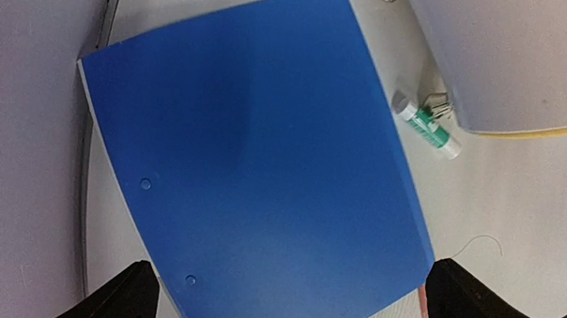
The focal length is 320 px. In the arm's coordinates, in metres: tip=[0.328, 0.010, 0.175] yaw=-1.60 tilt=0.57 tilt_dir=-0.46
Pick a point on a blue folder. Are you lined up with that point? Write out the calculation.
Blue folder: at (245, 121)
Spot straight below the gripper: (241, 202)
Gap right in the picture ≈ 0.003 m
Gap up in the picture ≈ 0.063 m
Picture right, in the arm's axes = (cos(yaw), sin(yaw)) = (cos(-1.60), sin(-1.60)) = (-0.029, -1.000)
Picture up, in the arm's axes = (-sin(yaw), cos(yaw)) = (1.000, -0.029)
Move = gap right · picture right + gap up · picture up = 0.003 · (-0.029, -1.000) + 0.063 · (1.000, -0.029) = (0.063, -0.005) m
Goal = tip + move = (0.328, 0.010) + (0.063, -0.005) = (0.391, 0.005) m
Length of the move = √(0.063² + (-0.005)²) = 0.063 m
Lined up (within 0.02 m)? 0.063 ≥ 0.02, so no
